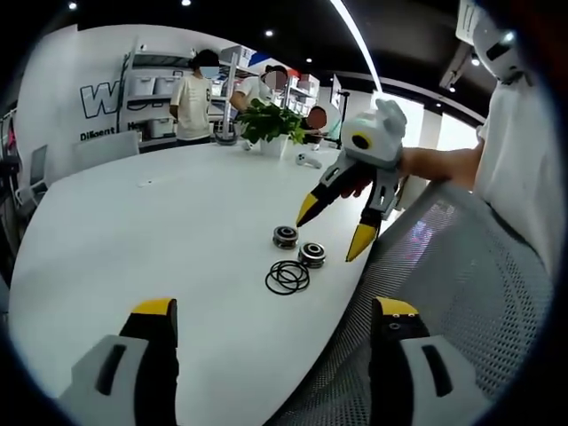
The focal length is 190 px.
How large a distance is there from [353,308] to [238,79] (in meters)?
3.653

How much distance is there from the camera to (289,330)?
17.0 centimetres

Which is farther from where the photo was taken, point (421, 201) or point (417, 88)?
point (417, 88)

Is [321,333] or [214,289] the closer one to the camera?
[321,333]

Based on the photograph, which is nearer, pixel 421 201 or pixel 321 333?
pixel 321 333

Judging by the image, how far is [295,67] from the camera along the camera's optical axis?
362.5 cm

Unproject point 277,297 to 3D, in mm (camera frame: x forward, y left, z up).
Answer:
(208, 4, -97)

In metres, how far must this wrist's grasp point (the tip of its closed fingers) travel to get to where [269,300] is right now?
0.098

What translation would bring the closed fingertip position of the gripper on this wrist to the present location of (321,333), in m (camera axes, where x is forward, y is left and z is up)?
(0.054, -0.041, -0.067)

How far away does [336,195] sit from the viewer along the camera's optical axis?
0.867 ft

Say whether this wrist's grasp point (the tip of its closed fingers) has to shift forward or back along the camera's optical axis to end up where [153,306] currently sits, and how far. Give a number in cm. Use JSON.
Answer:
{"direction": "back", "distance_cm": 3.9}

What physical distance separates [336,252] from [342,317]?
0.419ft

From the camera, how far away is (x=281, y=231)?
30.3cm

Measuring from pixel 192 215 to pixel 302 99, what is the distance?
4.926 m

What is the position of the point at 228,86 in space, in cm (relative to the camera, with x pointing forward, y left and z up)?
(211.6, 73.3, 183.1)

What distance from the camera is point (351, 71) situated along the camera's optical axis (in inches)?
140.30

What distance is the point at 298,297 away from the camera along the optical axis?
213mm

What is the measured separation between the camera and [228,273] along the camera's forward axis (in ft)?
0.756

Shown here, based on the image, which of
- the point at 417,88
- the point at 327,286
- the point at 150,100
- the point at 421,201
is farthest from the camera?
the point at 417,88

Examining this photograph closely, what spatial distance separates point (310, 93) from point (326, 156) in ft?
12.392

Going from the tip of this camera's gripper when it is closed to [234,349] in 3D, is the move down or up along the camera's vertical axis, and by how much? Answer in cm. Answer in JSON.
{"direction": "down", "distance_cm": 6.8}

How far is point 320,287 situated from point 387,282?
104 mm

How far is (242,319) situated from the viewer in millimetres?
174

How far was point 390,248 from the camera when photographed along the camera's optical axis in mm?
290

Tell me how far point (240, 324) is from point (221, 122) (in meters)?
3.107

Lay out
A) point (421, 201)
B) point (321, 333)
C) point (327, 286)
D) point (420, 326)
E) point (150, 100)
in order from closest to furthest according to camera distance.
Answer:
1. point (420, 326)
2. point (321, 333)
3. point (327, 286)
4. point (421, 201)
5. point (150, 100)

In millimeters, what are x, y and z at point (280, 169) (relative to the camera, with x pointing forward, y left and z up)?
(722, 2, 181)
